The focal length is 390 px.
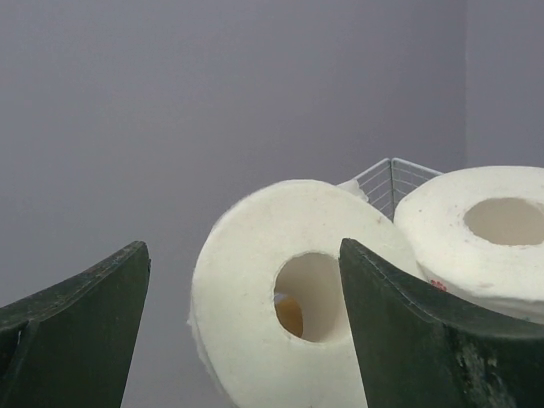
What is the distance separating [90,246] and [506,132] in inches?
20.70

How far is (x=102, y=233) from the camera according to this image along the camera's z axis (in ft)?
1.501

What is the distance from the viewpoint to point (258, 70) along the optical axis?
0.426 metres

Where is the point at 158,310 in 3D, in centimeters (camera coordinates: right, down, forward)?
(-15.3, 14.3, 52.5)

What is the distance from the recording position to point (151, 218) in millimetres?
468

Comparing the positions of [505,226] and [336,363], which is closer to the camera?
[336,363]

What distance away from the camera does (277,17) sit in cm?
40.5

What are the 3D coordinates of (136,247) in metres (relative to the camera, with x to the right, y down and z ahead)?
(-0.047, 0.015, 0.135)

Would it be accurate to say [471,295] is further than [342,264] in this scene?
Yes

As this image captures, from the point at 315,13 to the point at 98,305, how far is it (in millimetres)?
396

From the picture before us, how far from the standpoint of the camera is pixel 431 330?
7.2cm

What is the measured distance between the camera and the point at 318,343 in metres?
0.173

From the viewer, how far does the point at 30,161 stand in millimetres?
400

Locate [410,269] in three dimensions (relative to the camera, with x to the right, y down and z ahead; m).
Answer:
(0.066, 0.031, 0.190)

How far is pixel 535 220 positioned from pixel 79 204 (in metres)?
0.422

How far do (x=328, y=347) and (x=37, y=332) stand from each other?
0.417 feet

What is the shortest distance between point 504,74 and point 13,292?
0.633 m

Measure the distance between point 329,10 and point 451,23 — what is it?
6.44 inches

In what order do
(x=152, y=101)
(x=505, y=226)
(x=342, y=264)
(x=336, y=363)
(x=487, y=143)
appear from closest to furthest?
1. (x=342, y=264)
2. (x=336, y=363)
3. (x=505, y=226)
4. (x=152, y=101)
5. (x=487, y=143)

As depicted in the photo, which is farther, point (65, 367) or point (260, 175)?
point (260, 175)

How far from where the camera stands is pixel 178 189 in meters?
0.463

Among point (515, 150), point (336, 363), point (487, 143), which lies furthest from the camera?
point (487, 143)

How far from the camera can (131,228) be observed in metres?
0.466
